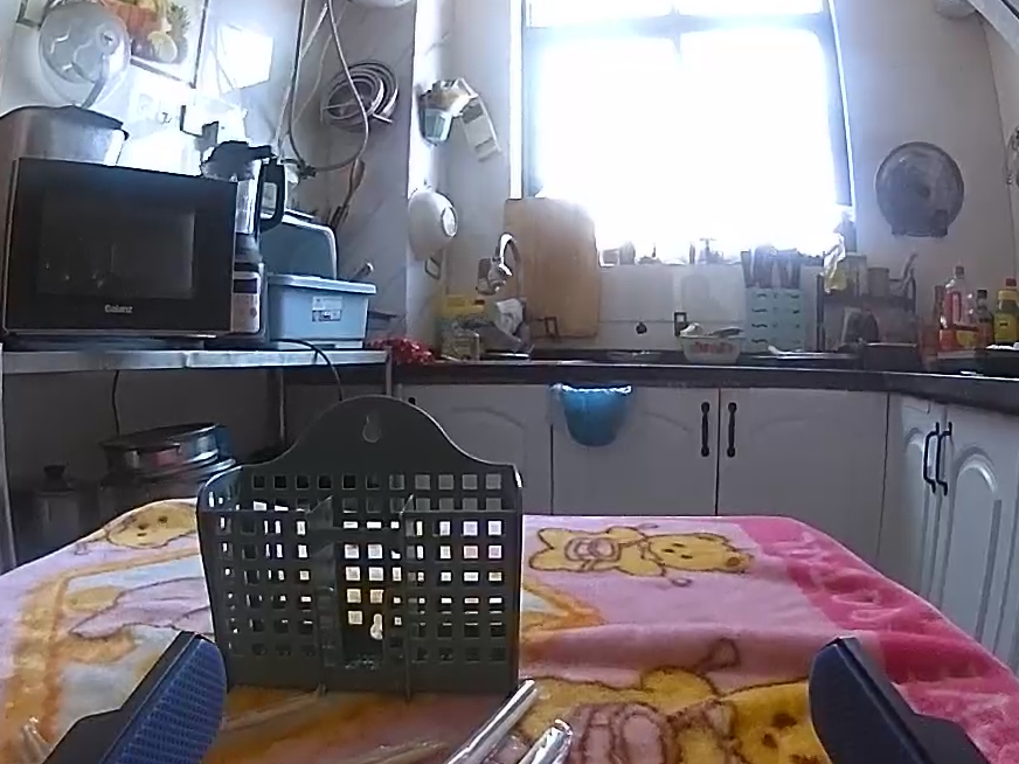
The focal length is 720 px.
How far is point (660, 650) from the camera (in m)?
0.425
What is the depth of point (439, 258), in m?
2.333
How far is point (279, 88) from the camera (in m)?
1.858
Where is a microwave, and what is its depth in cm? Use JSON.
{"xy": [48, 248], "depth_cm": 83.8}
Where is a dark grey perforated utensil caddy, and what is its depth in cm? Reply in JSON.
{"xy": [360, 560], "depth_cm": 37.5}
